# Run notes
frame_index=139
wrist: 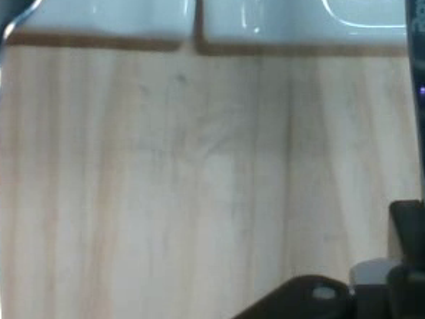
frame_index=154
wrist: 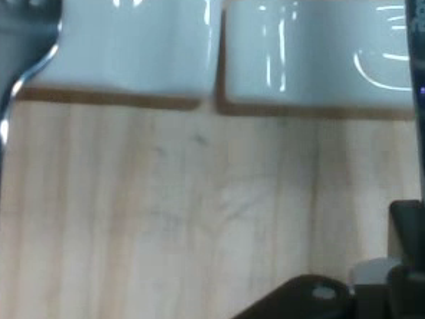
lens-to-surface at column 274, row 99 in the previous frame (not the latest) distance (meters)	0.28
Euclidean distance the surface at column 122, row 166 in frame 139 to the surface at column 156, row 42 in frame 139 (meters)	0.04
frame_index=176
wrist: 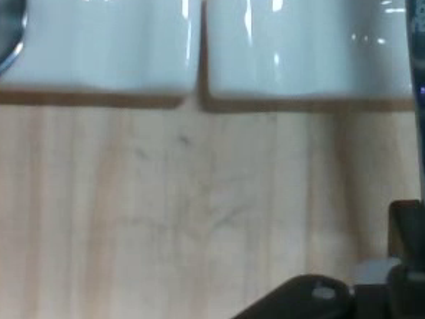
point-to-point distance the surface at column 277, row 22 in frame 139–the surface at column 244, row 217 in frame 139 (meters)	0.06
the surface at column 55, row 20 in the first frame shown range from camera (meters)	0.27
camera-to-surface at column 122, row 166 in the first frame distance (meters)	0.27
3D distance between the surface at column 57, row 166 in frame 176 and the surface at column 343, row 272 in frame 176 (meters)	0.08
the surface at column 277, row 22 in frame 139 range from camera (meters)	0.27
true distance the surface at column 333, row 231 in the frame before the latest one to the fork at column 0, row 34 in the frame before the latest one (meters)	0.11
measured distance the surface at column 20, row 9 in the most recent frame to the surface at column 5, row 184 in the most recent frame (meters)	0.05
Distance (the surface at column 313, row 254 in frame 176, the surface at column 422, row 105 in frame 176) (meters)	0.08
